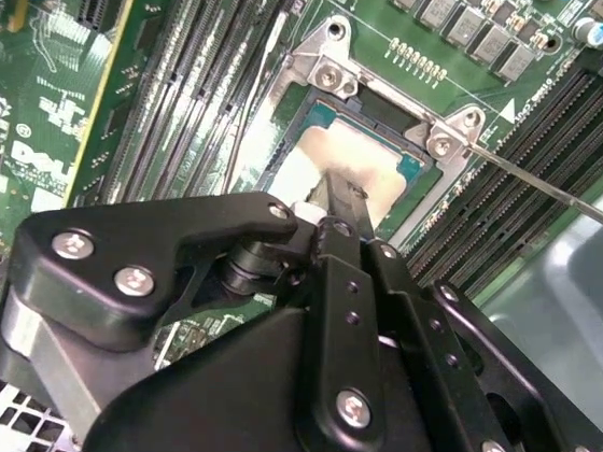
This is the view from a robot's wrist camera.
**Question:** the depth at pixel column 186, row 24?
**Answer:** 13.7 centimeters

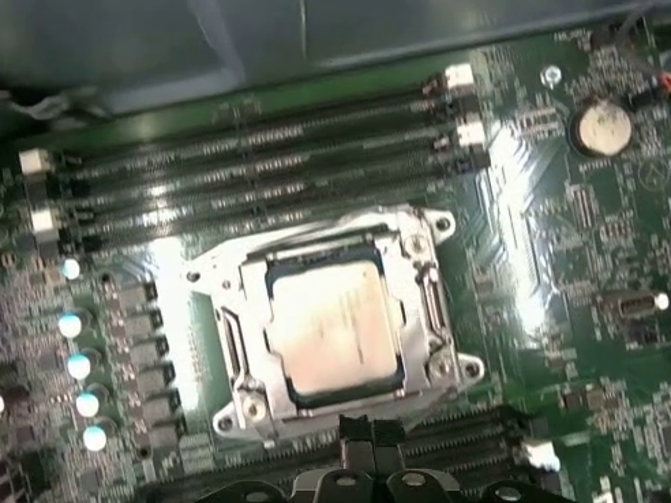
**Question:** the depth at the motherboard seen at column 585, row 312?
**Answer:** 20.8 centimeters

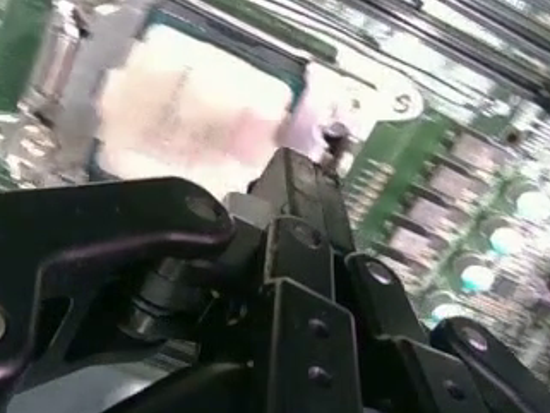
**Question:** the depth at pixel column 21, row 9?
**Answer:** 16.9 centimeters

